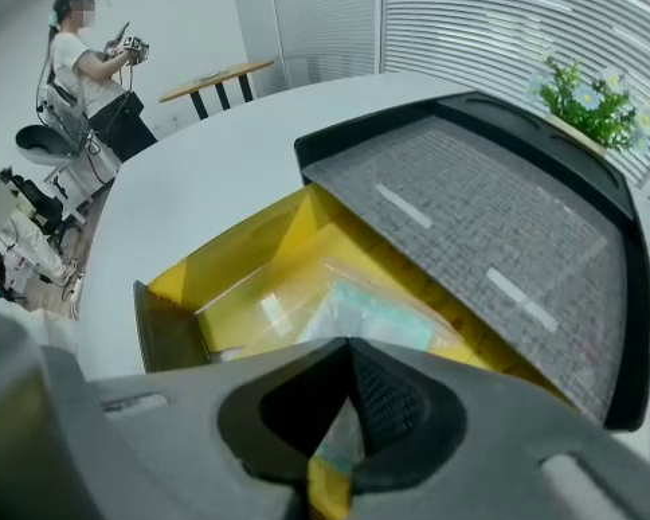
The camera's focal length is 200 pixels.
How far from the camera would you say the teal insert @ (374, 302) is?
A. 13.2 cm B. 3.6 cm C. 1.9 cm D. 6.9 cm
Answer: A
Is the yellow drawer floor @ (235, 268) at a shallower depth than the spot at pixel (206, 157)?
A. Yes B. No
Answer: A
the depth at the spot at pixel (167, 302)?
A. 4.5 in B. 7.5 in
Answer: A
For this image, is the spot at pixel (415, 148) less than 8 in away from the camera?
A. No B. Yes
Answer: B
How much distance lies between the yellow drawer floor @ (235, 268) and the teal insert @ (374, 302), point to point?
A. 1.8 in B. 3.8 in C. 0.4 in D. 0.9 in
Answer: B
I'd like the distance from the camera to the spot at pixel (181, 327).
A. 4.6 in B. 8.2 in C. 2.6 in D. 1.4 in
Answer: A
